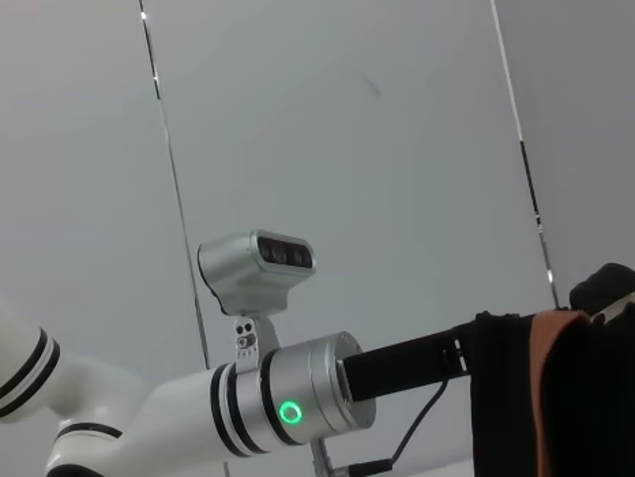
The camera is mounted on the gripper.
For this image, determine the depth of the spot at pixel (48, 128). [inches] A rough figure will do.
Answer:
32 inches.
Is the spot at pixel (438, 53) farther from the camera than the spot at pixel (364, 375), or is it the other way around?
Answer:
The spot at pixel (438, 53).
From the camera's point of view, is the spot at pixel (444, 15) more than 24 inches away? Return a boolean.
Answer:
True
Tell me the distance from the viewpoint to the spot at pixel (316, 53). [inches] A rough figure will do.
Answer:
35 inches.
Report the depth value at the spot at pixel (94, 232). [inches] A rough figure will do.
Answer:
32 inches.
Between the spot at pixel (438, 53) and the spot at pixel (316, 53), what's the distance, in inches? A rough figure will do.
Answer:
6 inches.
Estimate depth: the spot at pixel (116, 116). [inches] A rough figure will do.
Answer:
33 inches.
